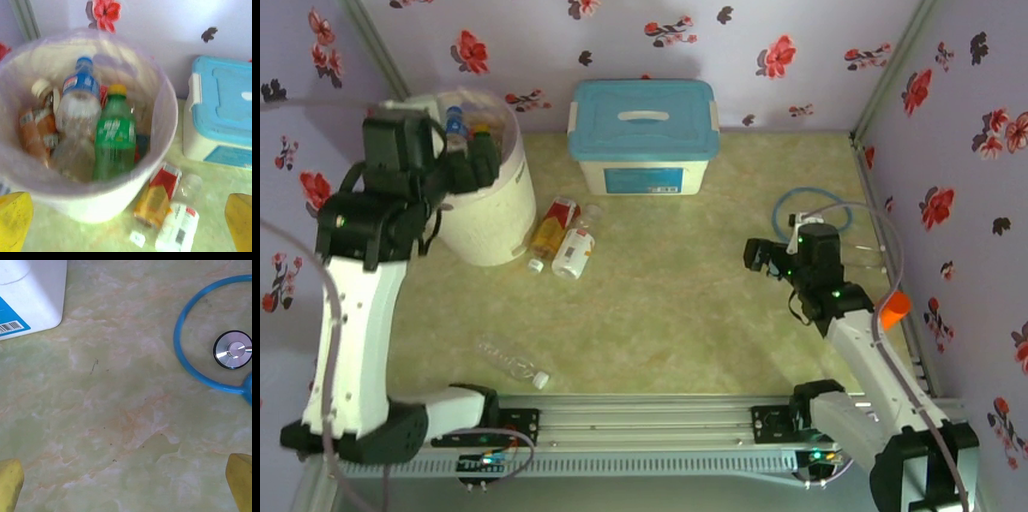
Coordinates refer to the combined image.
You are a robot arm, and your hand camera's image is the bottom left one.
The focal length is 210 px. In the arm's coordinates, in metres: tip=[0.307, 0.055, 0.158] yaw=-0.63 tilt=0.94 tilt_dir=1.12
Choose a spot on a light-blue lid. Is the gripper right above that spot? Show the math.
Light-blue lid: at (3, 302)
Spot straight below the gripper: (156, 480)
Gap right in the image ≈ -0.181 m
Gap up in the image ≈ 0.227 m
Image right, in the arm's axes = (cos(yaw), sin(yaw)) = (cos(-0.63), sin(-0.63)) = (0.808, -0.589)
Image up, in the arm's axes = (-sin(yaw), cos(yaw)) = (0.589, 0.808)
Move = gap right × image right + gap up × image up = -0.181 × (0.808, -0.589) + 0.227 × (0.589, 0.808) = (-0.013, 0.290) m
Goal = tip + move = (0.307, 0.055) + (-0.013, 0.290) = (0.294, 0.345) m
Distance to move = √((-0.013)² + 0.290²) = 0.290 m
Lined up (within 0.02 m)? 0.290 ≥ 0.02, so no
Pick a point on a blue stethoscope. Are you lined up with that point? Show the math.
Blue stethoscope: at (234, 349)
Spot straight below the gripper: (156, 480)
Gap right in the image ≈ 0.106 m
Gap up in the image ≈ 0.134 m
Image right, in the arm's axes = (cos(yaw), sin(yaw)) = (cos(-0.63), sin(-0.63)) = (0.808, -0.589)
Image up, in the arm's axes = (-sin(yaw), cos(yaw)) = (0.589, 0.808)
Move = gap right × image right + gap up × image up = 0.106 × (0.808, -0.589) + 0.134 × (0.589, 0.808) = (0.165, 0.046) m
Goal = tip + move = (0.307, 0.055) + (0.165, 0.046) = (0.472, 0.101) m
Distance to move = √(0.165² + 0.046²) = 0.171 m
Lined up (within 0.02 m)? 0.171 ≥ 0.02, so no
